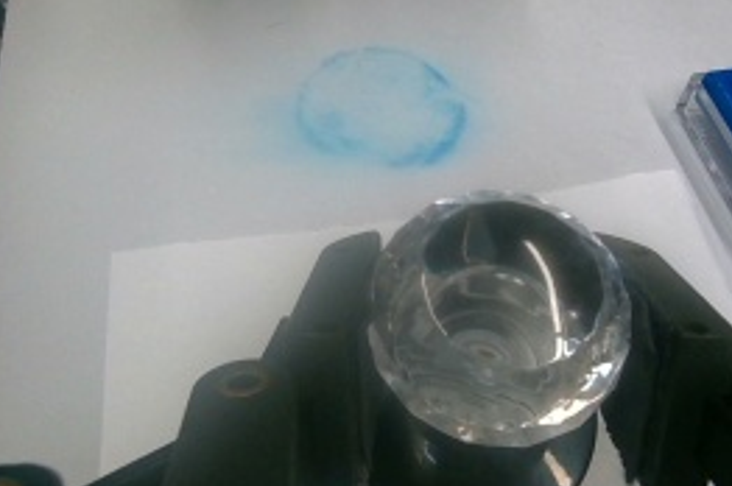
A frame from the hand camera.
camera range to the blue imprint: 174 mm.
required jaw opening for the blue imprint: 49 mm.
